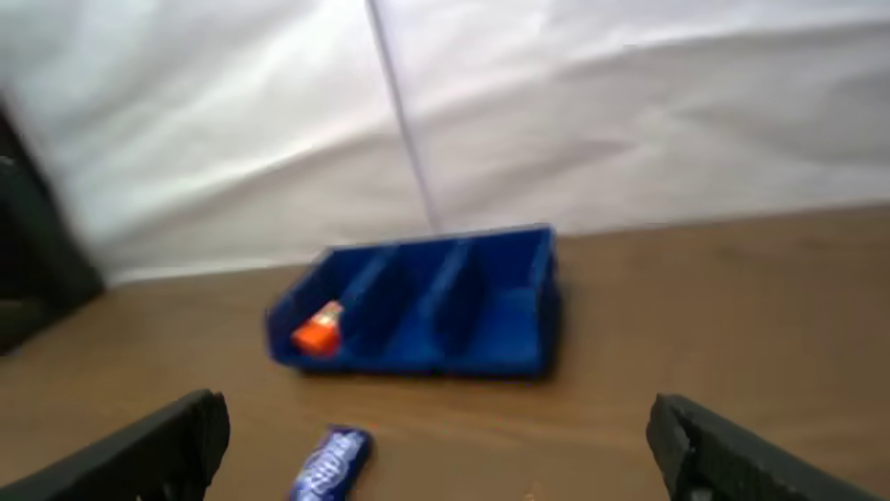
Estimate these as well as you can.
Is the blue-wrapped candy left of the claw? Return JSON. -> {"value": true}
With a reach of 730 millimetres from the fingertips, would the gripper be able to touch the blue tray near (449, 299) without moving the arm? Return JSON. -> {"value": true}
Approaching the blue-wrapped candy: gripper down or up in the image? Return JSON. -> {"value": "down"}
